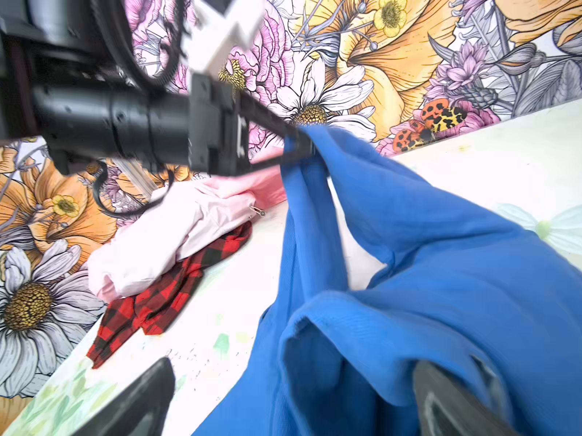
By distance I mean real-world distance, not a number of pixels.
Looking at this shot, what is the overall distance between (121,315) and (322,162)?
592 mm

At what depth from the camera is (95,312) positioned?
70.8 centimetres

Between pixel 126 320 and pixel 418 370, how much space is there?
0.652 metres

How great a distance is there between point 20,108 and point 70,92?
30 millimetres

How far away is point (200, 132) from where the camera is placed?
173 millimetres

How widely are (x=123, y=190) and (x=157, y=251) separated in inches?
17.06

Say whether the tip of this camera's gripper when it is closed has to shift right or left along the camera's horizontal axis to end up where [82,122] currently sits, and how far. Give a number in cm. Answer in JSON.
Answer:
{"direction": "left", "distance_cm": 14.3}

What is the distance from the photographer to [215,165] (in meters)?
0.185

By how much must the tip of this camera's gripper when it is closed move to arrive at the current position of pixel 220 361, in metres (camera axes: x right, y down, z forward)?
(-0.110, 0.156, 0.282)

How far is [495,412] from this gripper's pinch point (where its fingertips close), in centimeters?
8.7

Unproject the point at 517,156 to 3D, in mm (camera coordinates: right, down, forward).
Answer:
(377, -96, 408)

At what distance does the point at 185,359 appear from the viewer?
40.9cm

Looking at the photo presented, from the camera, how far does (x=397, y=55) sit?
1.669ft

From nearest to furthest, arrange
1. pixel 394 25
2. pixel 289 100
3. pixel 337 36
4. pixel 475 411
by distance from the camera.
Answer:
1. pixel 475 411
2. pixel 394 25
3. pixel 337 36
4. pixel 289 100

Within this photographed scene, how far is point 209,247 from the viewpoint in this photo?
57.8 cm

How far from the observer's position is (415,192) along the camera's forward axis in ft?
0.723

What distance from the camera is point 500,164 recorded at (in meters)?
0.413

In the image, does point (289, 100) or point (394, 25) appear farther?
point (289, 100)

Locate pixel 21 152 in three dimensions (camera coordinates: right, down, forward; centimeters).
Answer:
(-69.5, -15.8, 64.2)

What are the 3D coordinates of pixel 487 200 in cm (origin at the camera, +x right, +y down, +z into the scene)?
(29.8, -2.4, 37.0)

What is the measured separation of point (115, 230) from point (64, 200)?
14.7 cm

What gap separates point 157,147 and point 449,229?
0.821 feet

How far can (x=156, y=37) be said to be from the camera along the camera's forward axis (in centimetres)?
61.2

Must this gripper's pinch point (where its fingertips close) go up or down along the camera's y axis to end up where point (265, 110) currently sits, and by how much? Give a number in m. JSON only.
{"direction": "up", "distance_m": 0.134}

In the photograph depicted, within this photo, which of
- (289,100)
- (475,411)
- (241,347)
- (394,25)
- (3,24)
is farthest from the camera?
(289,100)

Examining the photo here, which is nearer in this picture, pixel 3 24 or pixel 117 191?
pixel 3 24

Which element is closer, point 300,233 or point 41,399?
point 300,233
